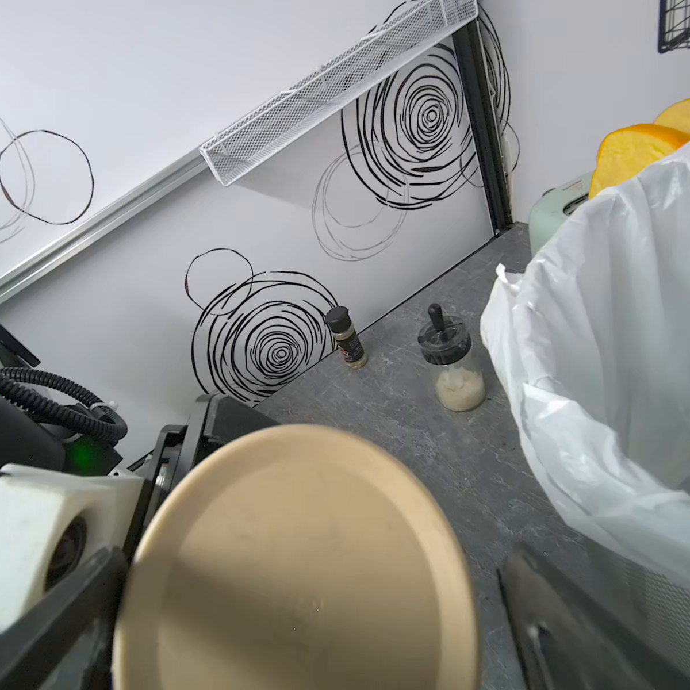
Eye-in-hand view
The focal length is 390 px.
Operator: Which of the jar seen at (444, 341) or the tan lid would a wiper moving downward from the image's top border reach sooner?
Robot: The jar
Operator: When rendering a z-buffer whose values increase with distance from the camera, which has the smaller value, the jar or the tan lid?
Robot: The tan lid
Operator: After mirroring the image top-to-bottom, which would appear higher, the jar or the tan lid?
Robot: The tan lid
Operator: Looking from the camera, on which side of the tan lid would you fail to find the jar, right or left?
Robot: Left
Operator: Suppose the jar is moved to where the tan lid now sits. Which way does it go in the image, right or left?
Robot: Left
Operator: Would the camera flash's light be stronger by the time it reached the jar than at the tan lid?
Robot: No
